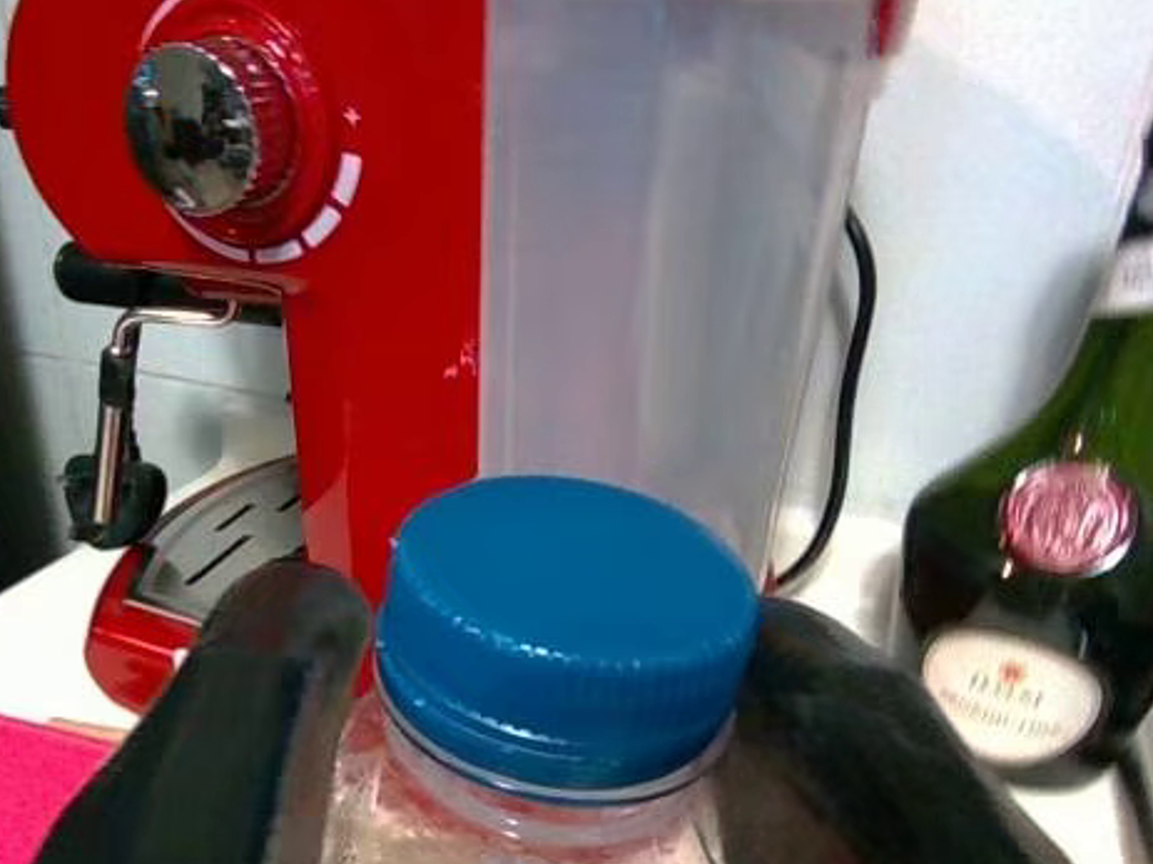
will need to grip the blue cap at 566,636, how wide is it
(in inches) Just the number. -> 1.2
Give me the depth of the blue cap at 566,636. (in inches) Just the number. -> 3.0
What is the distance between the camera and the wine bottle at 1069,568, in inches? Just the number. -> 12.3
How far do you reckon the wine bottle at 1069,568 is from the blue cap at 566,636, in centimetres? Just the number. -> 30.0
